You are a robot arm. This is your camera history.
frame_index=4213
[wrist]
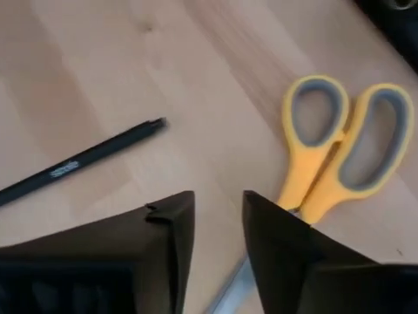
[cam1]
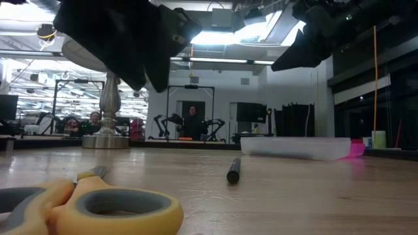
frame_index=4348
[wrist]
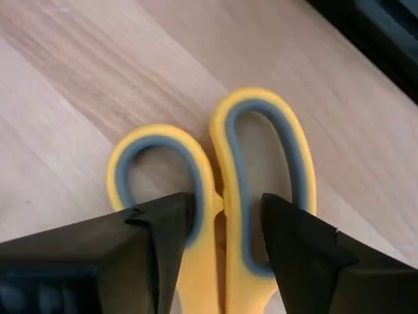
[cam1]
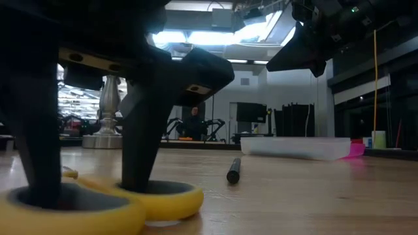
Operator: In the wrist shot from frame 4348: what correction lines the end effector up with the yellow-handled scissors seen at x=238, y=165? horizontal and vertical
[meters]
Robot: right 0.007 m, up 0.019 m
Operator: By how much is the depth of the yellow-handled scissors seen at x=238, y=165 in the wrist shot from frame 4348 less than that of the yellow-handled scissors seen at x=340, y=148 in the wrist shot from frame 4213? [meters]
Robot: 0.069 m
